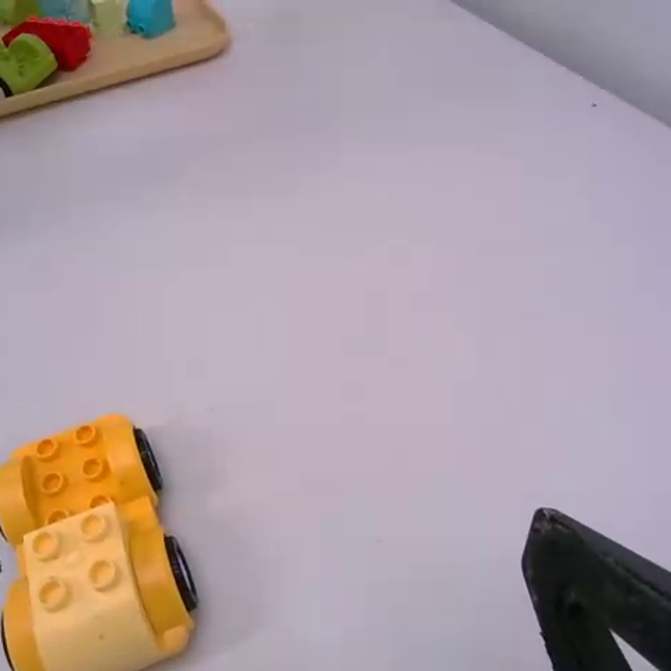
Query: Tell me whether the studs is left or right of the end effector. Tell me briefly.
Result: Easy: left.
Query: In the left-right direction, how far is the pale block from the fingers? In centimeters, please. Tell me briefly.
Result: 5.3 cm left, roughly.
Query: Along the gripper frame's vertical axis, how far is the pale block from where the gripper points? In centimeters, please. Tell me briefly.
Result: About 7.3 cm down.
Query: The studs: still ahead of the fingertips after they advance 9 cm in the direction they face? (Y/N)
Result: N.
